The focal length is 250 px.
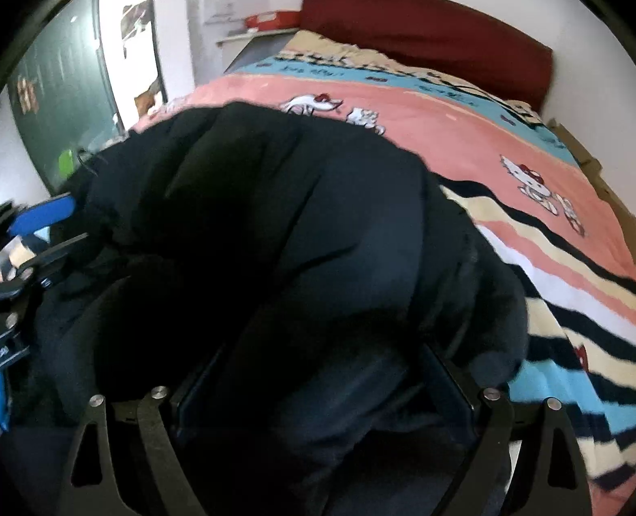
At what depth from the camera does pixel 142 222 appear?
0.466 feet

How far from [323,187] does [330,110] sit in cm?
47.3

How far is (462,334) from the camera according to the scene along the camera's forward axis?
12.1 cm

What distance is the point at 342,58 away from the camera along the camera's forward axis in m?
0.952

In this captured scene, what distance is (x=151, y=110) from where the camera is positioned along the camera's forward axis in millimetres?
1888

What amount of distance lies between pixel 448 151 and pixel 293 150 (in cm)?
42.6

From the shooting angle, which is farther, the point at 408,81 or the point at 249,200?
the point at 408,81

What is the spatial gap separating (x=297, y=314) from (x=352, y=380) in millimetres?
36

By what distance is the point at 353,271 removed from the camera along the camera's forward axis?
0.109 m

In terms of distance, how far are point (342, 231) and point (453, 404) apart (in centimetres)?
8.6

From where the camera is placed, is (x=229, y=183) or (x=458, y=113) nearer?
(x=229, y=183)

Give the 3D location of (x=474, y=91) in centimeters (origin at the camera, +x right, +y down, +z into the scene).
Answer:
(70.4, -78.0, 78.4)

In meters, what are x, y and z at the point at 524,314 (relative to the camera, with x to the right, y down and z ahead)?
(0.138, 0.036, 0.122)

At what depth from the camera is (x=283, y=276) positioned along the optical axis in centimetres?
11.0

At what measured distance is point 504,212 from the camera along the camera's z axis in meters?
0.303

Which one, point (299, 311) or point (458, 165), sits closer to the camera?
point (299, 311)

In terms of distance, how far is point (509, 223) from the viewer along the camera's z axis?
0.287m
